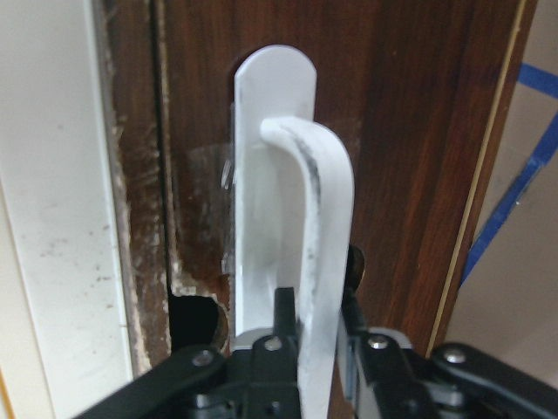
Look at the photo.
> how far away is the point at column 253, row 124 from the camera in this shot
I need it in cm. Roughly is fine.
It's about 12 centimetres away.
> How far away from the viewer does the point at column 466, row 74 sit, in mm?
I'd say 188 millimetres.
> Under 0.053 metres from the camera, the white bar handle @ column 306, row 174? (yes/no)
no
